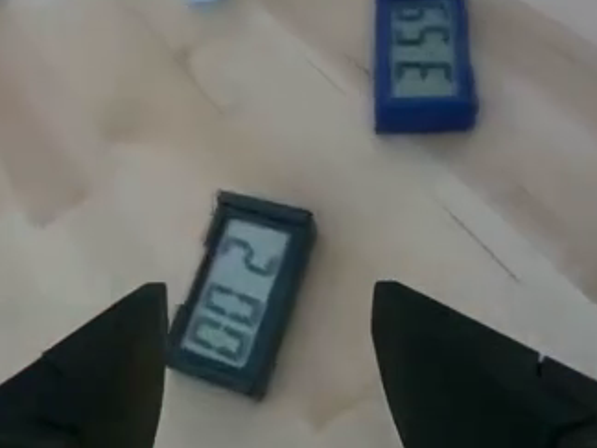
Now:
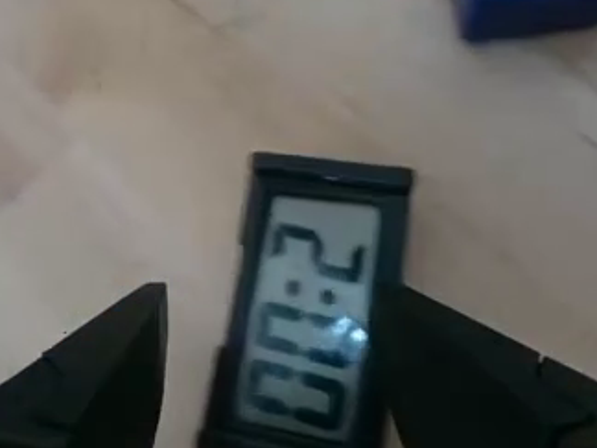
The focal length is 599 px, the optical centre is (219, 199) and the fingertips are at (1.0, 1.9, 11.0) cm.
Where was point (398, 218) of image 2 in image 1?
[300, 241]
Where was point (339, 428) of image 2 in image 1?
[239, 361]
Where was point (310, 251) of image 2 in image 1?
[244, 255]
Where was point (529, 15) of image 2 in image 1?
[415, 121]
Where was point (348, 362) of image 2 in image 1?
[253, 323]
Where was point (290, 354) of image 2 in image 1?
[220, 315]
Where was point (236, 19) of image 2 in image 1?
[234, 104]
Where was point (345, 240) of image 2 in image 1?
[266, 251]
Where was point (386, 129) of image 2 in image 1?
[312, 184]
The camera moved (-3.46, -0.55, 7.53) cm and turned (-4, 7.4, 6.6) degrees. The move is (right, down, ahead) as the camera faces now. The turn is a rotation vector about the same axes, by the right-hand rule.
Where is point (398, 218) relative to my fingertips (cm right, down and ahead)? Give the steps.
Match in image 1: (300, 241)
Lens distortion: small
Without the rotation = (300, 241) rotated by (4, -7.4, -6.6) degrees = (224, 194)
Parallax in x = 224 - 398 = -174 px
Pixels from centre = 224 - 219 = 5 px
Depth = (focal length · move right - pixels from centre · move ahead) / parallax = (599 · (-3.46) - 5 · 7.53) / (-174) = (-2072.54 - 37.65) / (-174) = -2110.19 / (-174) = 12.1 cm
Right of the camera = (x - centre x) · depth / focal length = (398 - 219) · 12.1 / 599 = 3.6 cm
Down from the camera = (y - centre y) · depth / focal length = (218 - 199) · 12.1 / 599 = 0.4 cm
From the fingertips = (right, down, depth) - fingertips = (3.6, 0.4, 12.1) - (1.0, 1.9, 11.0) = (2.6, -1.5, 1.1) cm
Between the fingers? no
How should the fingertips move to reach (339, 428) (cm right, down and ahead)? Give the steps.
Match in image 1: (239, 361)
Lens distortion: small
Without the rotation = (239, 361) rotated by (4, -7.4, -6.6) degrees = (178, 318)
Parallax in x = 178 - 339 = -161 px
Pixels from centre = 178 - 219 = -41 px
Depth = (focal length · move right - pixels from centre · move ahead) / parallax = (599 · (-3.46) - (-41) · 7.53) / (-161) = (-2072.54 - (-308.73)) / (-161) = -1763.81 / (-161) = 11.0 cm
Right of the camera = (x - centre x) · depth / focal length = (339 - 219) · 11.0 / 599 = 2.2 cm
Down from the camera = (y - centre y) · depth / focal length = (428 - 199) · 11.0 / 599 = 4.2 cm
From the fingertips = (right, down, depth) - fingertips = (2.2, 4.2, 11.0) - (1.0, 1.9, 11.0) = (1.2, 2.3, 0.0) cm
Between the fingers? no
